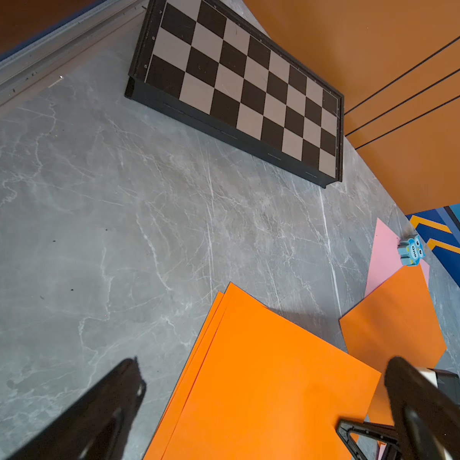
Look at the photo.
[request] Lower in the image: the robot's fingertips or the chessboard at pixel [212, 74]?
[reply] the robot's fingertips
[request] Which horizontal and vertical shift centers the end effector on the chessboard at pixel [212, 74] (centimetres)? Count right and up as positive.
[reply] [-6.3, 10.1]
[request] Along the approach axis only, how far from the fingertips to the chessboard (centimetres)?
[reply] 29.3
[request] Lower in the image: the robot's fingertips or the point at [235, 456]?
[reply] the point at [235, 456]
